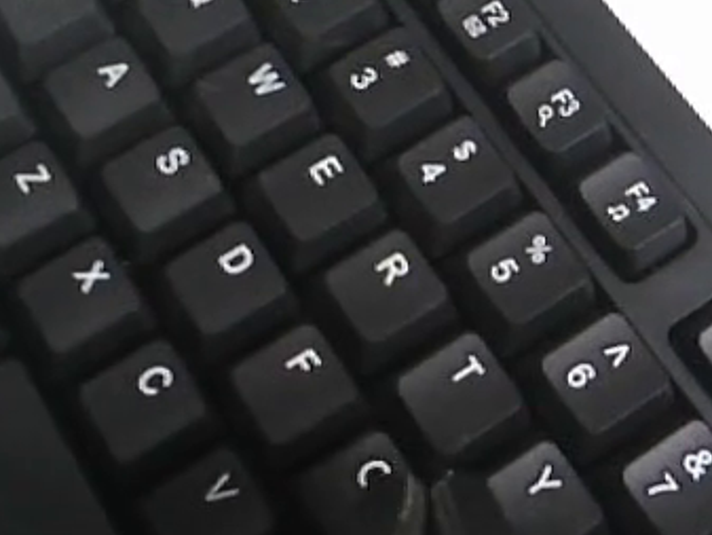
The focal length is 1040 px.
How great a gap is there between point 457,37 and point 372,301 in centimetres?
4.5

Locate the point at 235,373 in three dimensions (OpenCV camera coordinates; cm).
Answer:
(-1.7, 1.5, 14.8)

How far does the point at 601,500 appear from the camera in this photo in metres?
0.141

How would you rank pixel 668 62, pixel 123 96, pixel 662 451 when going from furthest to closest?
pixel 668 62, pixel 123 96, pixel 662 451

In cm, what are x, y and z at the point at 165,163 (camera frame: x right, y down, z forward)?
(-2.9, -1.6, 16.1)

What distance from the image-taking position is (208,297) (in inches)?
6.01

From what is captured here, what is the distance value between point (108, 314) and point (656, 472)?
81mm

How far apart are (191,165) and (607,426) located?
0.239ft

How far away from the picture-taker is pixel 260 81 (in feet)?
0.540

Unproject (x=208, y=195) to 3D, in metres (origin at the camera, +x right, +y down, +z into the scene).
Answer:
(-0.022, -0.011, 0.158)

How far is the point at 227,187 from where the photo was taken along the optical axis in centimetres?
16.1

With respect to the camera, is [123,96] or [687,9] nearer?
[123,96]

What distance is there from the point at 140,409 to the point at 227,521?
0.020 metres

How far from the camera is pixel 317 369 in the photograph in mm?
148

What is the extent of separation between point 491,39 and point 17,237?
0.078m

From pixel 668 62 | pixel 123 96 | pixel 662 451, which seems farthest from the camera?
pixel 668 62

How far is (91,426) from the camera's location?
0.147m

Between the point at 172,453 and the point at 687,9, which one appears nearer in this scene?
the point at 172,453

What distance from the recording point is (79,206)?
16.0cm

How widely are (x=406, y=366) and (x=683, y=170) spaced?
52 mm

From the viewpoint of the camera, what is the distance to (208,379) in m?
0.151

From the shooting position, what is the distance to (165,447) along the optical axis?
0.146m
